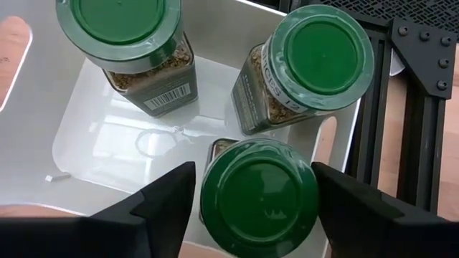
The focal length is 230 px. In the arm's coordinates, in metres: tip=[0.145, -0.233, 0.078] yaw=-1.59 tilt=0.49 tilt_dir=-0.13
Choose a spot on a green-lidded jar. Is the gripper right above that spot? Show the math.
Green-lidded jar: pixel (259, 195)
Spot straight below the gripper: (253, 169)
Gap right in the image ≈ -0.001 m
Gap up in the image ≈ -0.008 m
Image right, in the arm's axes = (cos(yaw), sin(yaw)) = (cos(-1.59), sin(-1.59)) = (-0.019, -1.000)
Image up, in the arm's axes = (-sin(yaw), cos(yaw)) = (1.000, -0.019)
Move = gap right · image right + gap up · image up = -0.001 · (-0.019, -1.000) + (-0.008) · (1.000, -0.019) = (-0.008, 0.001) m
New position = tip + move = (0.145, -0.233) + (-0.008, 0.001) = (0.137, -0.232) m
Distance to move = √((-0.008)² + 0.001²) = 0.008 m
Lined up (within 0.02 m)? 0.008 < 0.02, so yes
